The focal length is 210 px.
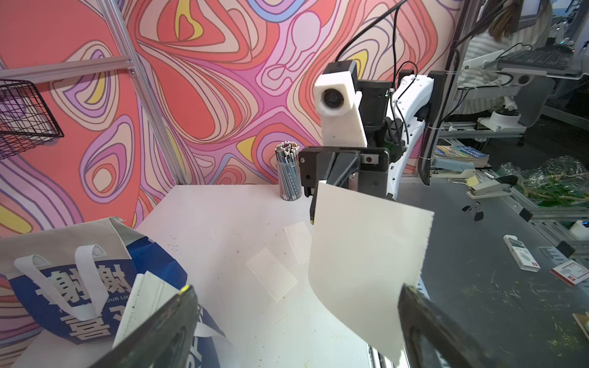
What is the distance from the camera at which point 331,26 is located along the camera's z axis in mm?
601

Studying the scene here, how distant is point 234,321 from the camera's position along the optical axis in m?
0.446

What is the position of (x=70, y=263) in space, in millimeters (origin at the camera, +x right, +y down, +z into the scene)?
(-376, 130, 342)

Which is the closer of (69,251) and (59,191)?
(69,251)

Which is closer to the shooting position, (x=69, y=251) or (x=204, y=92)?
(x=69, y=251)

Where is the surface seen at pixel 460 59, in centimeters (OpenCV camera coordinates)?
(48.6, -33.7, 60.9)

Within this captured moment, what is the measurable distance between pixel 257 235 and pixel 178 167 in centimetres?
51.4

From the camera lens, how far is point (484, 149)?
1075 millimetres

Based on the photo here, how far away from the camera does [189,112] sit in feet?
2.530

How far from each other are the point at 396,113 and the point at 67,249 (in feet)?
1.942

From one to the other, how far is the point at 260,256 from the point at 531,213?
2.671 ft

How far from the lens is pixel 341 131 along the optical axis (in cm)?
23.7

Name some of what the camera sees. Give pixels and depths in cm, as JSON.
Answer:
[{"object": "receipt", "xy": [271, 278], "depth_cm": 52.0}]

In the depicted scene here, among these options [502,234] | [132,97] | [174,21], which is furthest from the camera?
[132,97]

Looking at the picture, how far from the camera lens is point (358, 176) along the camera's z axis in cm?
24.2

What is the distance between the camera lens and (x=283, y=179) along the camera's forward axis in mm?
720

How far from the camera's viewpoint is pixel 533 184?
2.398ft

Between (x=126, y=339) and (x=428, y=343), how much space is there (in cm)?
10.6
